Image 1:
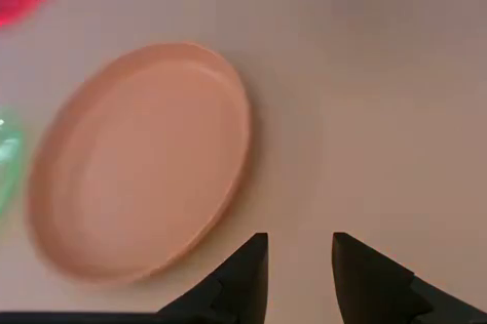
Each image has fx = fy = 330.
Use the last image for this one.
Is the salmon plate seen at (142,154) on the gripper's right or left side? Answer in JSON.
{"result": "left"}

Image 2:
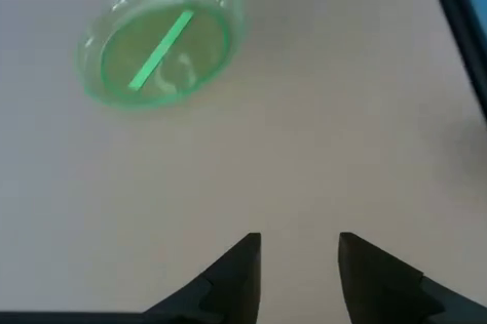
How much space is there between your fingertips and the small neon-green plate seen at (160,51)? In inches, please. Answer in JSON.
{"result_in": 10.7}

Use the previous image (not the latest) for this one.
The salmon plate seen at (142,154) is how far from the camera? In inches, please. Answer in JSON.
{"result_in": 10.1}

